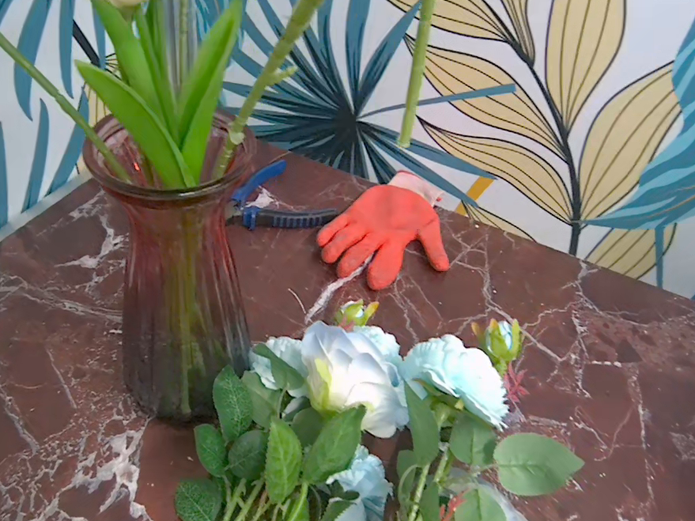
Q: Please tell me the depth of pixel <270, 350> as seen from the camera.
A: 0.386m
Q: Pixel <526, 415> and pixel <5, 222>: how much farther off is the second one?
A: 0.080m
Q: Next, the distance between pixel <531, 301> and pixel <270, 350>.
A: 0.323m
Q: Kindly provide the distance between pixel <5, 222> and pixel <98, 436>.
A: 0.314m
Q: In the actual world, pixel <108, 252> is how far from pixel <298, 292>?
A: 0.206m
Q: What's the range from the camera to pixel <298, 292>?
A: 0.542m
Q: So how far away from us is pixel <531, 301> in this picture?
A: 0.593m
